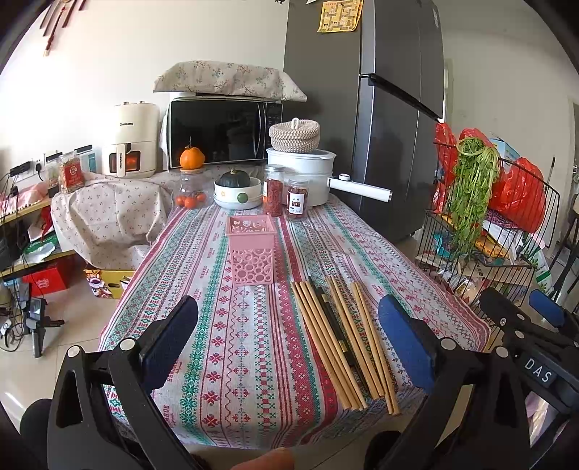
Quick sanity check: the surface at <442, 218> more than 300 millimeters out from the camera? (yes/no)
Yes
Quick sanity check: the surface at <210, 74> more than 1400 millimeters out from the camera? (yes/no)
No
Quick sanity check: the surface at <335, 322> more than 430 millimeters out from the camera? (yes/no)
No
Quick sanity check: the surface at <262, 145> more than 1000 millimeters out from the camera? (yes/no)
No
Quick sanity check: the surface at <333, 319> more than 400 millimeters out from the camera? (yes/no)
No
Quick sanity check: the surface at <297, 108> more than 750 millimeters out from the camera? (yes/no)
Yes
